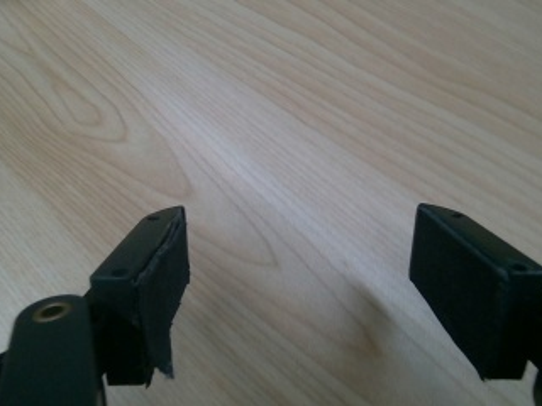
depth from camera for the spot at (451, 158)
~150 mm
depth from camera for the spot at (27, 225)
~123 mm
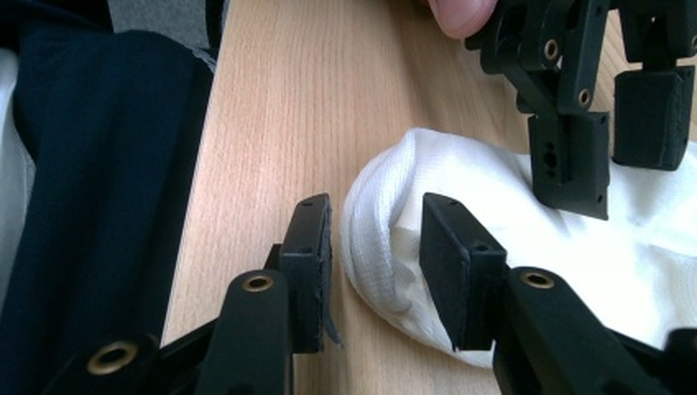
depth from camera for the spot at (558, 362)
~49 mm
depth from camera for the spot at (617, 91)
~148 mm
